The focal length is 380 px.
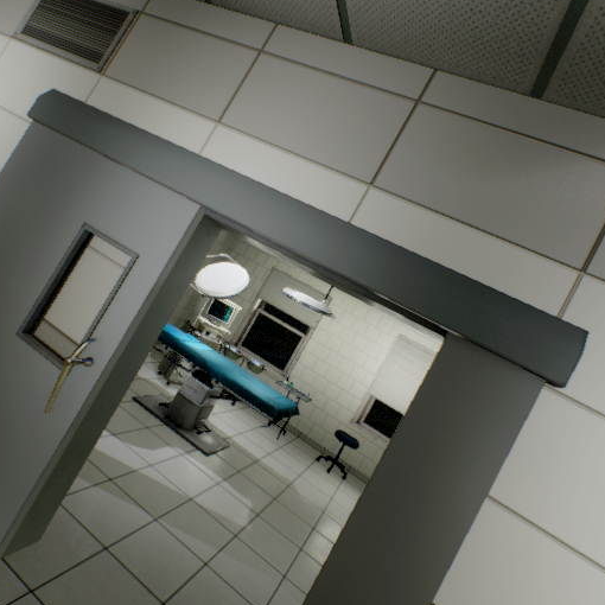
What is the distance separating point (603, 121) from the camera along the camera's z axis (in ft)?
5.44

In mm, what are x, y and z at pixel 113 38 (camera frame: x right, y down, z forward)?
(-1269, -1774, 2540)

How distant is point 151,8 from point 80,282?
6.19 feet

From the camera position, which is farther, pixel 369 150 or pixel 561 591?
pixel 369 150

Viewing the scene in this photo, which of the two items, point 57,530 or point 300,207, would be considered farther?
point 57,530

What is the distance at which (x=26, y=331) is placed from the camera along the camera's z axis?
2.19 meters

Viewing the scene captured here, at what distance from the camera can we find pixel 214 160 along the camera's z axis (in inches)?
85.0

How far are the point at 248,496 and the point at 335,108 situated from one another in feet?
12.0

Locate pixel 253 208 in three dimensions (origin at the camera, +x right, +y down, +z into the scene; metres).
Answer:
(-0.24, -0.47, 1.89)

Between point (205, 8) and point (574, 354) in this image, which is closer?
point (574, 354)

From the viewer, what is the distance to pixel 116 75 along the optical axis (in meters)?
2.48

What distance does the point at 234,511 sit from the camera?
3547mm

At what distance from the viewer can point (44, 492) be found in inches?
82.0

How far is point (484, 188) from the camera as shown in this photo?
5.71ft

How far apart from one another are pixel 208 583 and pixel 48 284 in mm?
2194

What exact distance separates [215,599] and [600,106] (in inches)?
136

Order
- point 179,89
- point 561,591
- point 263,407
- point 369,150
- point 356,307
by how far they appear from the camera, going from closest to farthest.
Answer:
point 561,591, point 369,150, point 179,89, point 263,407, point 356,307

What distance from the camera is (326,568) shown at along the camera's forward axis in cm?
156

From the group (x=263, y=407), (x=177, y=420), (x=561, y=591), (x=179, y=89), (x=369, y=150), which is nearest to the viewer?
(x=561, y=591)

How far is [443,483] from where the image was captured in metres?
1.50

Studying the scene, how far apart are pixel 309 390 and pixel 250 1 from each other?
5725 mm

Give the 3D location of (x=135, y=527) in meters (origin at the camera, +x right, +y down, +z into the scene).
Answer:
(-1.17, 1.58, 2.73)

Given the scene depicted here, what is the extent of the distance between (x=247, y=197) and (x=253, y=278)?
5622 mm
